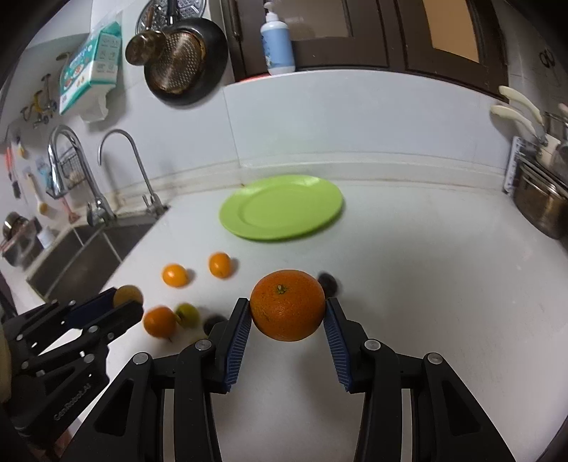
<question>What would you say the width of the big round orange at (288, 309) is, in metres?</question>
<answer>0.038 m</answer>
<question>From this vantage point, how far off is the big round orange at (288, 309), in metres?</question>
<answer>0.101 m</answer>
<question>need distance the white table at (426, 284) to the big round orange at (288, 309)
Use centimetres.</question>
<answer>20.6 cm</answer>
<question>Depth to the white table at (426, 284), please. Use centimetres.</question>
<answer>22.1 cm</answer>
